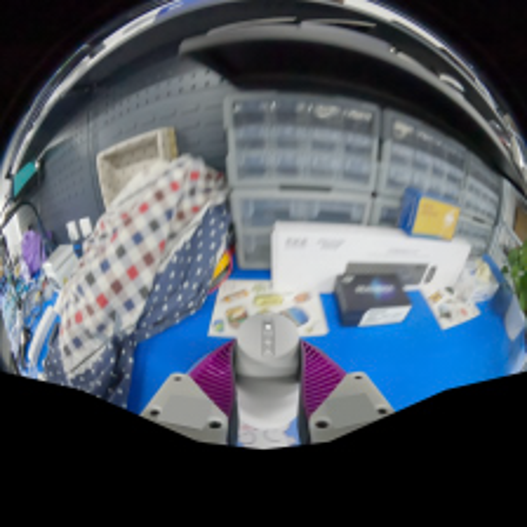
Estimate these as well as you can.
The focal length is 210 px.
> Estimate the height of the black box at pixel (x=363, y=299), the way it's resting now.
0.053m.
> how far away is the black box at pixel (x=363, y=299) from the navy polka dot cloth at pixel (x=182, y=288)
0.319m.
